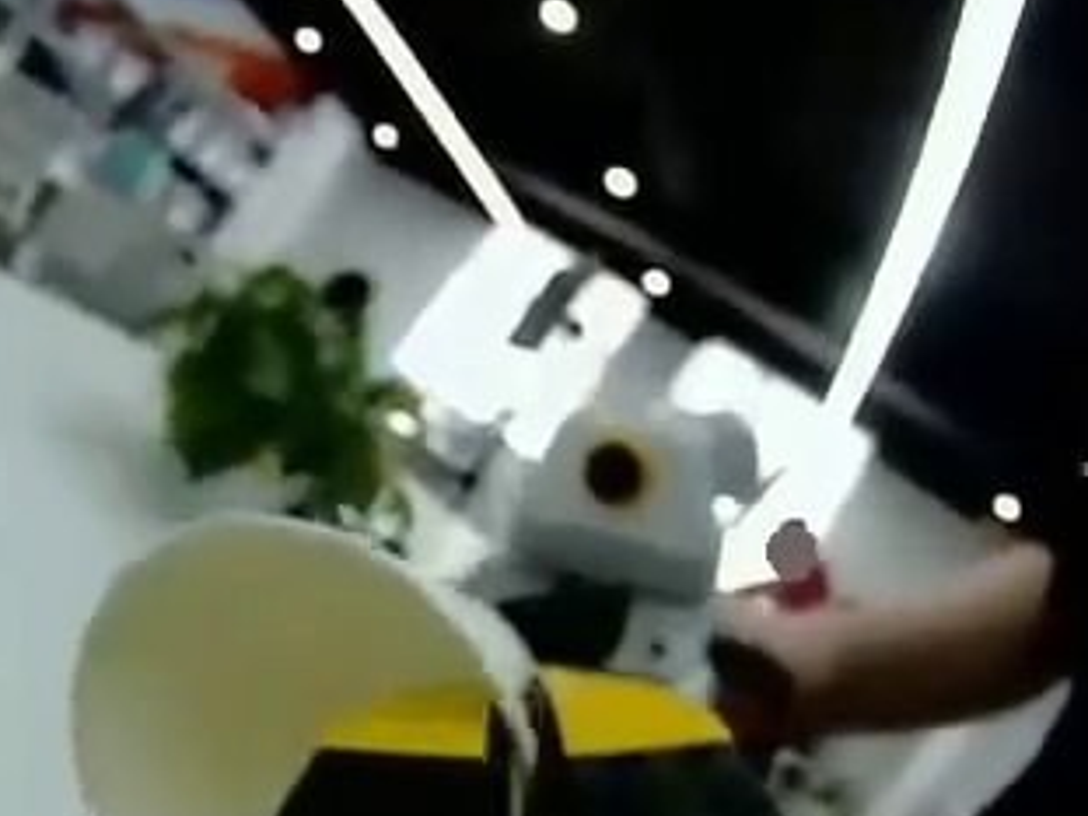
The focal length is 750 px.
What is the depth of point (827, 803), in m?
4.030
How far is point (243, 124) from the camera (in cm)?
576.4
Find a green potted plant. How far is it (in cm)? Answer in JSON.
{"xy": [278, 390], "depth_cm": 74.0}
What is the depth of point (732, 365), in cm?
574.5
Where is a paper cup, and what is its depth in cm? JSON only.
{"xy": [274, 684], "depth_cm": 11.9}
